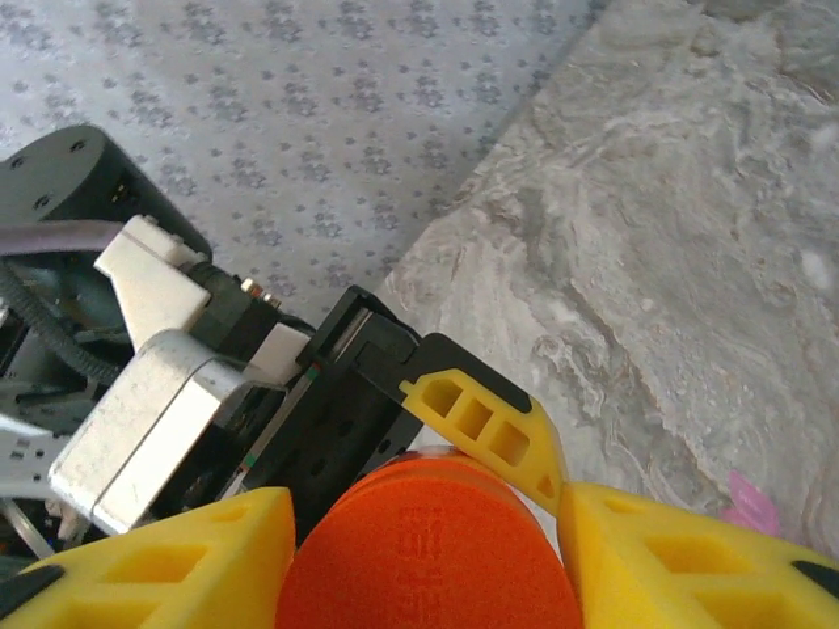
The z-distance from the camera to the round orange cap seen at 426,564 is 3 inches.
The z-distance from the camera to the containers seen at 751,498 is 11 inches.
Compared with the jaws, the containers seen at 751,498 is off to the right.
